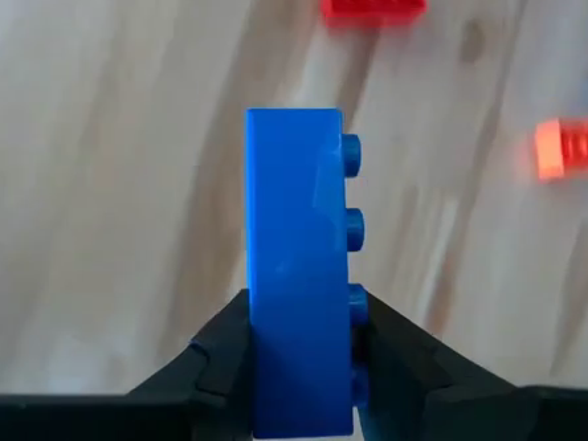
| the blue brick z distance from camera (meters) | 0.083 |
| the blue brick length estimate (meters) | 0.064 |
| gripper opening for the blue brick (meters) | 0.020 |
